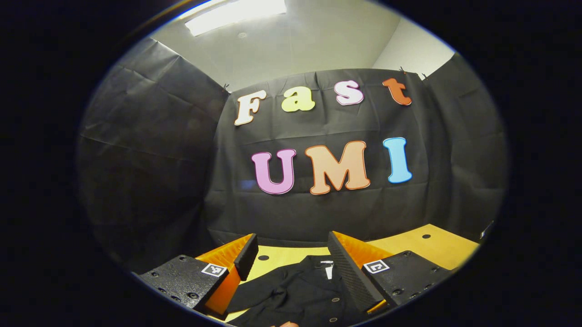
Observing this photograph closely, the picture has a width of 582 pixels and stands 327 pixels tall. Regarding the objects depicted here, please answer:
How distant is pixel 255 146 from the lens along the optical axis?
0.854m

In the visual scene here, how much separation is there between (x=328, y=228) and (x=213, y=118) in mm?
1097

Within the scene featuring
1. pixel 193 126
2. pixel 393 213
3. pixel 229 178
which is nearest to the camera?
pixel 393 213

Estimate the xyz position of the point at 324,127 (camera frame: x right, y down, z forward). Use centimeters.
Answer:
(18.0, -23.1, 73.5)

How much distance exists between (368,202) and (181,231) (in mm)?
1015

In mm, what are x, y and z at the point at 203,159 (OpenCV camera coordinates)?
(-571, -44, 814)

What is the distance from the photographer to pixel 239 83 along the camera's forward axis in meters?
1.223

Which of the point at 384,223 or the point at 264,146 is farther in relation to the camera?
the point at 264,146

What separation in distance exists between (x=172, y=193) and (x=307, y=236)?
0.761 m

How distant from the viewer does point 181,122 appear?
592mm

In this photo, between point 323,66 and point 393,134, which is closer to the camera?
point 393,134

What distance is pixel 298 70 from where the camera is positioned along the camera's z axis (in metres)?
1.120

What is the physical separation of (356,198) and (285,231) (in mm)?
427

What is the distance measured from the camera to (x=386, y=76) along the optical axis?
632 mm

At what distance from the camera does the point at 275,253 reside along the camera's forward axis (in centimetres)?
53.2

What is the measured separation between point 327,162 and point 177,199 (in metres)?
0.827

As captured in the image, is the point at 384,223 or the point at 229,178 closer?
the point at 384,223

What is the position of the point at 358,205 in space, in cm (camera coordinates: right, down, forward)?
(34.0, 23.5, 64.6)

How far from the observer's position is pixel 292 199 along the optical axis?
0.735 m

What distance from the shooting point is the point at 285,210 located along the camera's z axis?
0.737 m

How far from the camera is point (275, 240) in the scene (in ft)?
2.377

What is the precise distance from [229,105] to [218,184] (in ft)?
2.316

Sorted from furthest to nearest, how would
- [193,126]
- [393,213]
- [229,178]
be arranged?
[229,178]
[193,126]
[393,213]
